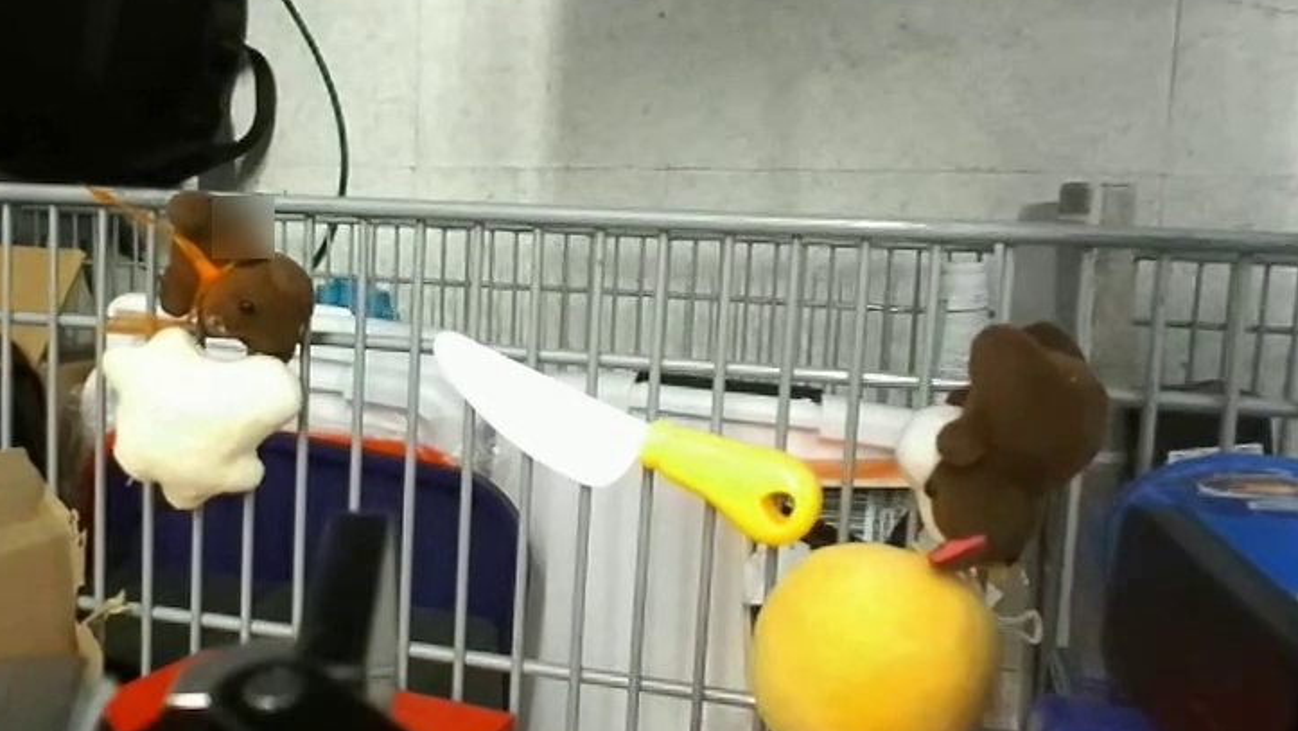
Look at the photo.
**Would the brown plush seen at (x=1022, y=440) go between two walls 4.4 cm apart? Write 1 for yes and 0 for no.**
1

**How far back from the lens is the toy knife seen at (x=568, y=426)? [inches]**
16.3 in

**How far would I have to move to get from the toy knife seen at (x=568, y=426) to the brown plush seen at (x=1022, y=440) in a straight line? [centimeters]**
13.7 cm

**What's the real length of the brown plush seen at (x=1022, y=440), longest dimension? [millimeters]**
60 mm

